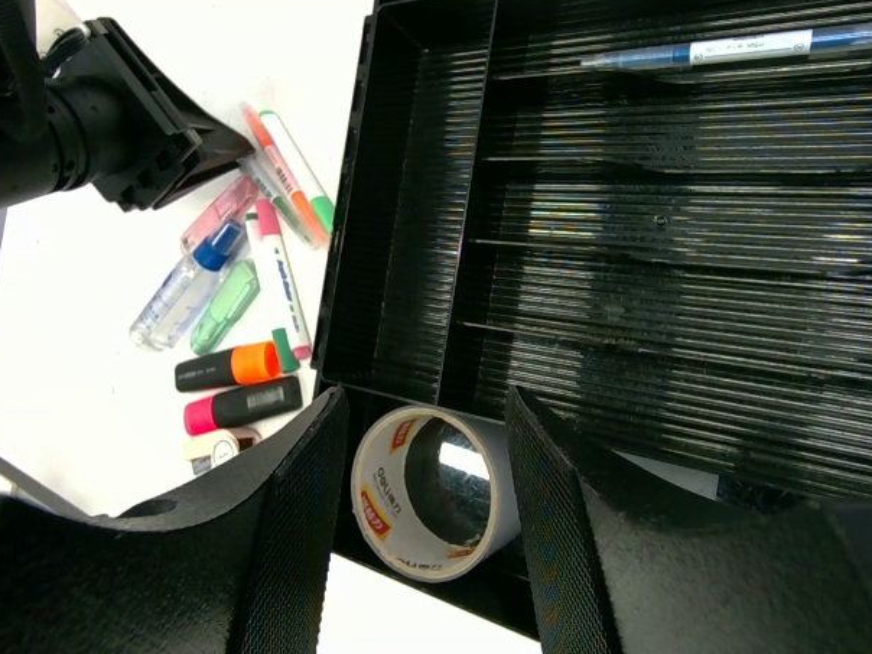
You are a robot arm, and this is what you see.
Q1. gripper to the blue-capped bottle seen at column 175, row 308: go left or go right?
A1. Relative to the gripper, the blue-capped bottle seen at column 175, row 308 is on the left.

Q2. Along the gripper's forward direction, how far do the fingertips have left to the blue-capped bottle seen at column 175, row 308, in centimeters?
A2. To be level with the blue-capped bottle seen at column 175, row 308, the gripper must still advance 20 centimeters.

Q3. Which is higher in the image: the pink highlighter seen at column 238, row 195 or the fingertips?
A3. The pink highlighter seen at column 238, row 195 is higher in the image.

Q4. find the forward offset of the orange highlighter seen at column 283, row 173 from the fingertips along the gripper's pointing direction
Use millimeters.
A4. Measured along the approach axis, the fingertips are short of the orange highlighter seen at column 283, row 173 by 258 millimeters.

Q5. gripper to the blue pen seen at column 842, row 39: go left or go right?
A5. Relative to my fingers, the blue pen seen at column 842, row 39 is on my right.

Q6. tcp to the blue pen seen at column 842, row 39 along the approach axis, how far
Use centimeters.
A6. Along the tool axis, the blue pen seen at column 842, row 39 sits beyond the tool tip by 16 centimeters.

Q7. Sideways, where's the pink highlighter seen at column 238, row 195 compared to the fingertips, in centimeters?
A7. To line the gripper up with the pink highlighter seen at column 238, row 195, it needs to move 14 centimeters to the left.

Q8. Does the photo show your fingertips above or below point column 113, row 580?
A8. In the photo, the fingertips are above point column 113, row 580.

